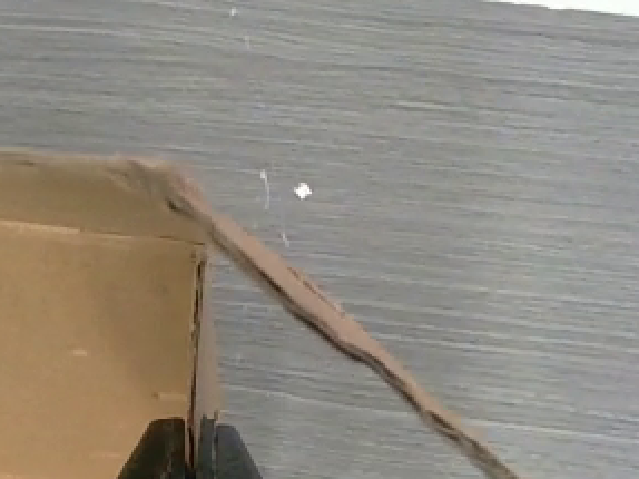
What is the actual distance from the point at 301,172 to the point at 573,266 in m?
0.127

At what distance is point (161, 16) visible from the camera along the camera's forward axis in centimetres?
42.6

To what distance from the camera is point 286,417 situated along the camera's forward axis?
374 mm

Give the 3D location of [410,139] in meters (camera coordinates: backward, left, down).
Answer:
(-0.416, -0.040, -0.045)

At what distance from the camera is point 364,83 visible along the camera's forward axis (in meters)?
0.422

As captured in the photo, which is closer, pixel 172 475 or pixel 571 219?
pixel 172 475

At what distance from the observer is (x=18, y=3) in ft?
1.389

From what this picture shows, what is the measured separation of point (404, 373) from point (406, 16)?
6.66 inches

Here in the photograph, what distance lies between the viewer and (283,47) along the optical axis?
16.71 inches

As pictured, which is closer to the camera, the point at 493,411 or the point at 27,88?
the point at 493,411

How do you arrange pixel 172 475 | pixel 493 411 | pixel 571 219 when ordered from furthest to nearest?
pixel 571 219, pixel 493 411, pixel 172 475

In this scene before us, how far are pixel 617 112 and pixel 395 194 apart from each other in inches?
4.30

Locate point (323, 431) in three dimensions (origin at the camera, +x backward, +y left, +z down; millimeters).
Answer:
(-374, -2, 82)

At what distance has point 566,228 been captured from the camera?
40.8cm

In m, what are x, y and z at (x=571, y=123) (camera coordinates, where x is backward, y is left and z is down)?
(-0.423, -0.113, -0.051)

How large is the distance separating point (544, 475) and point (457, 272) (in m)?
0.094

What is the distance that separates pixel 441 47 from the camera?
0.429m

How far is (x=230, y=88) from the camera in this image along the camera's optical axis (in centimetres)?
41.7

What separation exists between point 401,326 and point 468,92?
115 mm

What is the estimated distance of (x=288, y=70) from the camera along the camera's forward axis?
0.422 metres

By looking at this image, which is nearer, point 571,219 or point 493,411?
point 493,411

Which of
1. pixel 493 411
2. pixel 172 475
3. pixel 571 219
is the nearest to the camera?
pixel 172 475

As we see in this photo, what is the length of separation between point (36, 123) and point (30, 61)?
3.3cm
